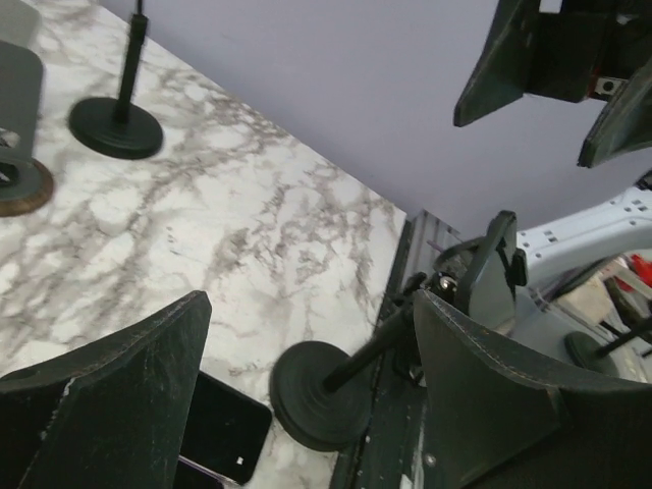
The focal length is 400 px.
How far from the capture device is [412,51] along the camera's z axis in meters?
0.649

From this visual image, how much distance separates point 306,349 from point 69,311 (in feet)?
0.724

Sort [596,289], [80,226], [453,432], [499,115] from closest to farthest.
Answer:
[453,432] → [80,226] → [499,115] → [596,289]

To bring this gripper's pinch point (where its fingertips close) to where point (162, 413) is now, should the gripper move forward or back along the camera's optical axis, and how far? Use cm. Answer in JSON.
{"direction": "back", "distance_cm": 4.4}

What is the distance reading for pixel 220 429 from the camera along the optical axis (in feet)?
1.082

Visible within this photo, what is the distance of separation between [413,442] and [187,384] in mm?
369

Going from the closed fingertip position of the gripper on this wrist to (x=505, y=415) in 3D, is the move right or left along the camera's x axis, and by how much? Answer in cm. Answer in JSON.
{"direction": "right", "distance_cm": 3.9}

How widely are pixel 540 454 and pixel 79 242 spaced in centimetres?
42.9

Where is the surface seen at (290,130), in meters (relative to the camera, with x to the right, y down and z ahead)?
(-0.075, -0.232, 0.780)

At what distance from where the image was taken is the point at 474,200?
0.755 m

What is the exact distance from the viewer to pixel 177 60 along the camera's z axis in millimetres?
728

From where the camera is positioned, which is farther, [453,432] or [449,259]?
[449,259]

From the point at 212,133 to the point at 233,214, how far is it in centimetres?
17.7

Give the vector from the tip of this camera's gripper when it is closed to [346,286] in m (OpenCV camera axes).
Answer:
(0.030, 0.032, 0.393)

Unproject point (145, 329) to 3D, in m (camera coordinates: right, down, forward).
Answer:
(-0.048, 0.021, 0.103)

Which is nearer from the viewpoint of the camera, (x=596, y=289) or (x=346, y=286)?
(x=346, y=286)

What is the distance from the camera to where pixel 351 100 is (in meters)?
0.717

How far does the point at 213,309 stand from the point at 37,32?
0.331 meters

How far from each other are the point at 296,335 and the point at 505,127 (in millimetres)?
504

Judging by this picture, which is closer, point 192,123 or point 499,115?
point 192,123

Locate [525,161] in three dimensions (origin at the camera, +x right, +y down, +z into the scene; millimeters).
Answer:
(341, -154, 692)

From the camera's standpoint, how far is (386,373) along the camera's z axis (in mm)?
476

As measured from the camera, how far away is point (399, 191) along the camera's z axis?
0.785 metres

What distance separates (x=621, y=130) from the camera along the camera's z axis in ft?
0.624

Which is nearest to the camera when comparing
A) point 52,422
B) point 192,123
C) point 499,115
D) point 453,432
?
point 52,422

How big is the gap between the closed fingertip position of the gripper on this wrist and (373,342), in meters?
0.204

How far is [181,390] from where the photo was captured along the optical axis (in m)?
0.119
